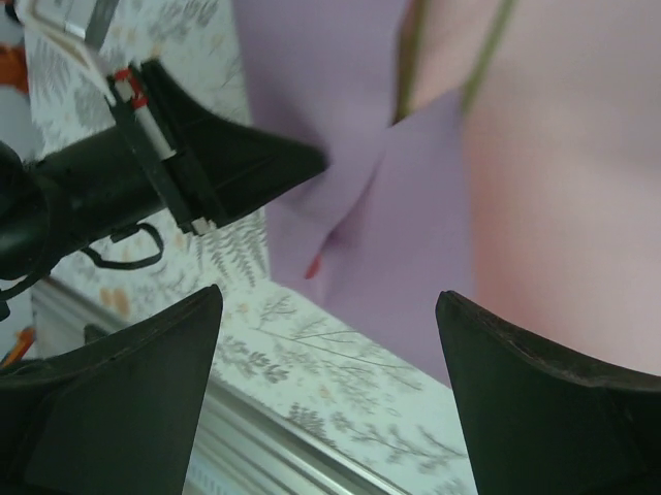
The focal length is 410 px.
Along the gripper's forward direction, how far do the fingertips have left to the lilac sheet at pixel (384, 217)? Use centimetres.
11.3 centimetres.
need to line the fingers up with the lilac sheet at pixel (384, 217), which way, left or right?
Right.
